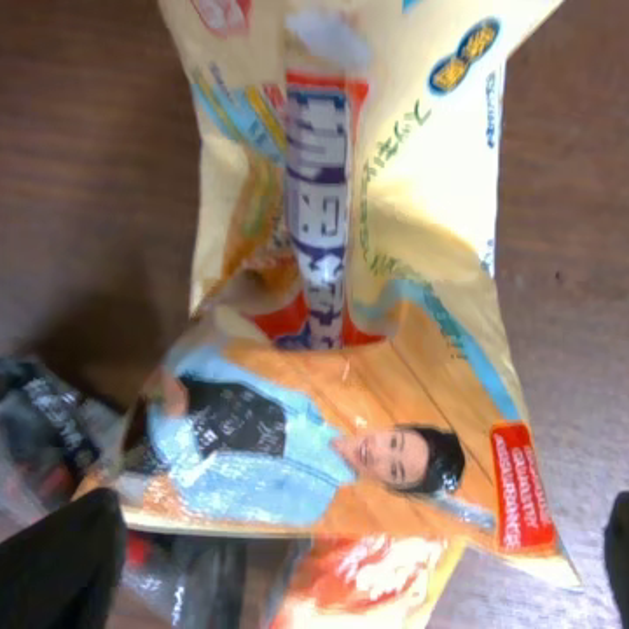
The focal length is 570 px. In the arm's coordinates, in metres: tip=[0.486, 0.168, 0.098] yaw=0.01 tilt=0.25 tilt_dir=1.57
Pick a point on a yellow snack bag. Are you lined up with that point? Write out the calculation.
Yellow snack bag: pixel (329, 425)
Going straight down, the gripper lands at: (361, 451)
Gap right in the picture: about -0.007 m
Gap up in the picture: about 0.005 m
Picture right, in the arm's axes = (cos(yaw), sin(yaw)) = (cos(0.01), sin(0.01)) = (1.000, 0.010)
Picture up, in the arm's axes = (-sin(yaw), cos(yaw)) = (-0.010, 1.000)
Move = gap right * picture right + gap up * picture up = -0.007 * (1.000, 0.010) + 0.005 * (-0.010, 1.000) = (-0.007, 0.005) m
Goal = tip + move = (0.486, 0.168) + (-0.007, 0.005) = (0.479, 0.173) m
Length of the move = sqrt((-0.007)^2 + 0.005^2) = 0.009 m
Lined up (within 0.02 m)? 0.009 < 0.02, so yes
